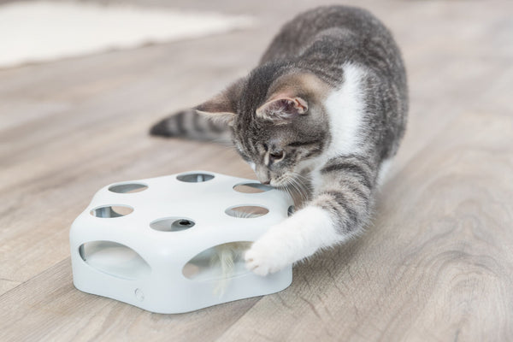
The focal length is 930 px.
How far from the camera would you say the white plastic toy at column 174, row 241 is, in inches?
~35.3 in
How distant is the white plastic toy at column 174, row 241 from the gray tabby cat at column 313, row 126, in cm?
~22.6 cm
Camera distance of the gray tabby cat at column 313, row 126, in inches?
~40.5 in
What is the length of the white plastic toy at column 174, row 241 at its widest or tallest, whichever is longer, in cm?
~21.9 cm
